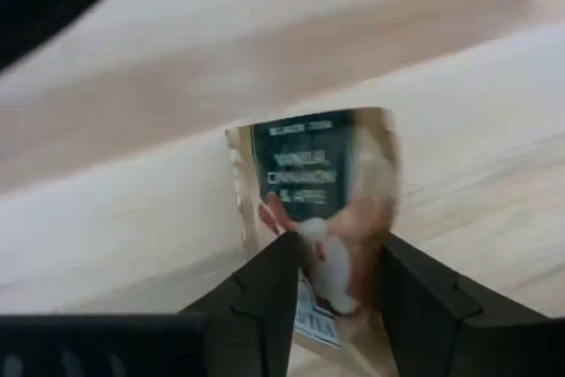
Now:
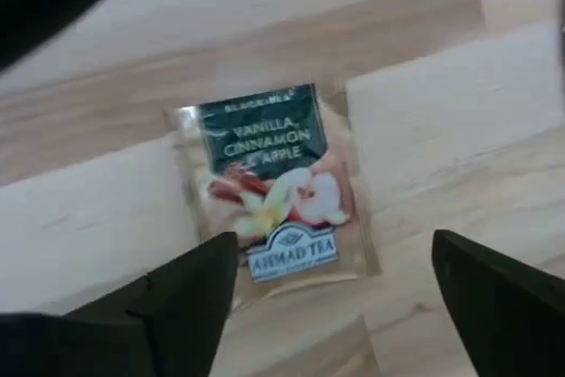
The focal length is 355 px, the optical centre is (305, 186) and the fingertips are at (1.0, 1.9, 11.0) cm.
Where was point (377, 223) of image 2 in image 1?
[416, 219]
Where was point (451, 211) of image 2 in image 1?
[491, 205]
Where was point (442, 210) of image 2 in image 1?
[483, 203]
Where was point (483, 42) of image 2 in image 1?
[528, 36]
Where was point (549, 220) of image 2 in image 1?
out of view
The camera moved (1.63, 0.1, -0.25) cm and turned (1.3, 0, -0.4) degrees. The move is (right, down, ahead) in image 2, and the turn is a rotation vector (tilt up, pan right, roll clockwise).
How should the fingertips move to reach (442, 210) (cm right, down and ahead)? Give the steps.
Match in image 1: (483, 203)
Lens distortion: small
Corrected for the turn = (483, 203) rotated by (-1.3, 0, 0.4) degrees = (483, 212)
Shift in x = 483 - 442 = 41 px
Pixels from centre = 483 - 305 = 178 px
Depth = (focal length * move right - pixels from centre * move ahead) / shift = (355 * 1.63 - 178 * (-0.25)) / 41 = (578.65 - (-44.5)) / 41 = 623.15 / 41 = 15.2 cm
Right of the camera = (x - centre x) * depth / focal length = (442 - 305) * 15.2 / 355 = 5.9 cm
Down from the camera = (y - centre y) * depth / focal length = (210 - 186) * 15.2 / 355 = 1.0 cm
From the fingertips = (right, down, depth) - fingertips = (5.9, 1.0, 15.2) - (1.0, 1.9, 11.0) = (4.9, -0.9, 4.2) cm
Is that point where the fingertips would close? no
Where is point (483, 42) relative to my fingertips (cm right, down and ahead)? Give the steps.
Match in image 1: (528, 36)
Lens distortion: small
Corrected for the turn = (528, 36) rotated by (-1.3, 0, 0.4) degrees = (527, 47)
Shift in x = 527 - 483 = 44 px
Pixels from centre = 527 - 305 = 222 px
Depth = (focal length * move right - pixels from centre * move ahead) / shift = (355 * 1.63 - 222 * (-0.25)) / 44 = (578.65 - (-55.5)) / 44 = 634.15 / 44 = 14.4 cm
Right of the camera = (x - centre x) * depth / focal length = (483 - 305) * 14.4 / 355 = 7.2 cm
Down from the camera = (y - centre y) * depth / focal length = (42 - 186) * 14.4 / 355 = -5.8 cm
From the fingertips = (right, down, depth) - fingertips = (7.2, -5.8, 14.4) - (1.0, 1.9, 11.0) = (6.2, -7.7, 3.4) cm
Is that point where the fingertips would close? no
